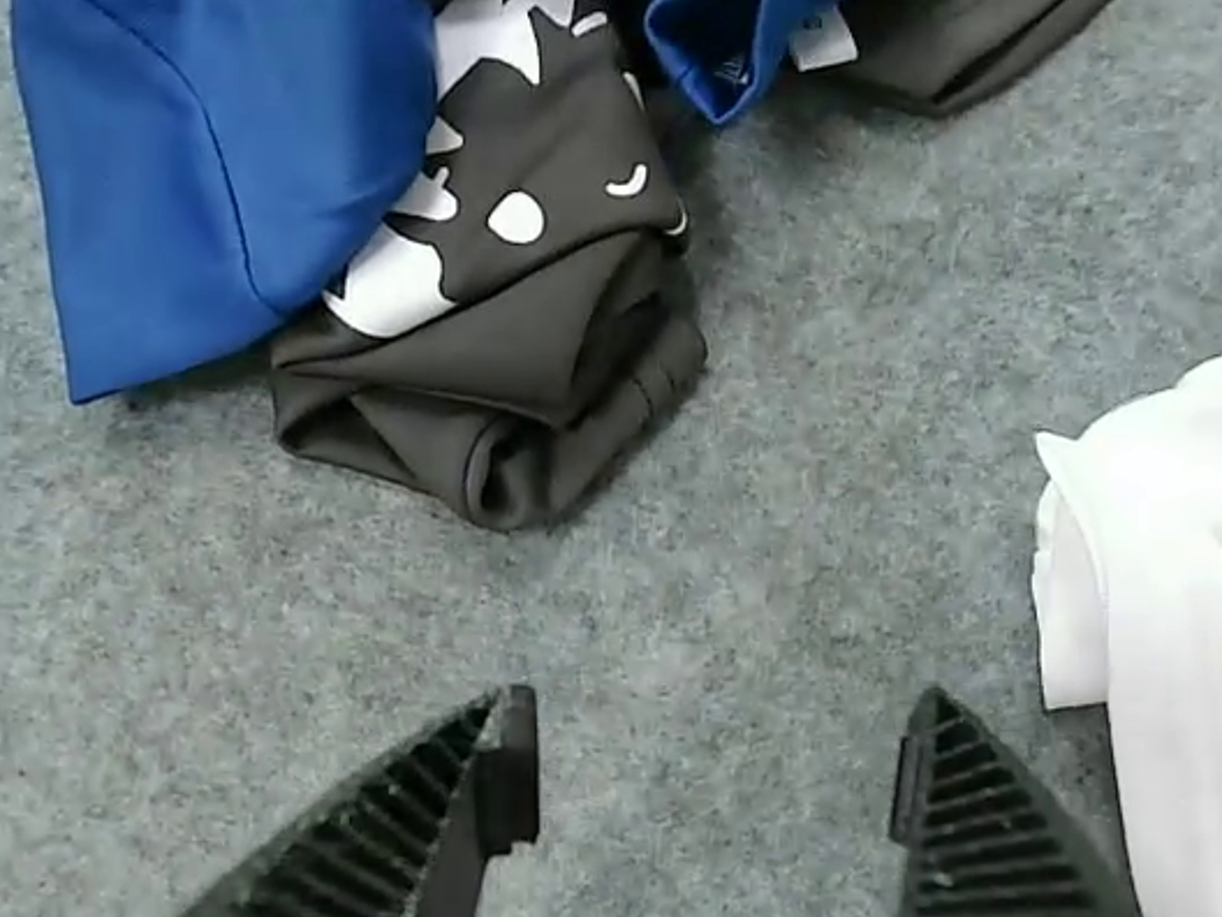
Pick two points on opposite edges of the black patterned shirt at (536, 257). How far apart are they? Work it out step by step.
Actual size ≈ 9.5 cm
Endpoints: (419, 489), (631, 72)
Apparent size = √((631 − 419)² + (489 − 72)²) = 468 px
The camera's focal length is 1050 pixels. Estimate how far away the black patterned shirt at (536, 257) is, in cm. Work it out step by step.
Depth = focal length × actual size / apparent size = 1050 × 9.5 / 468 = 21.3 cm
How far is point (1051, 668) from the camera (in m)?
0.206
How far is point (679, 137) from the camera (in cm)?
24.1
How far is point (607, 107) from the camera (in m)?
0.210
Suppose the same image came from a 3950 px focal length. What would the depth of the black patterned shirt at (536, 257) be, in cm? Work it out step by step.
Depth = focal length × actual size / apparent size = 3950 × 9.5 / 468 = 80.2 cm
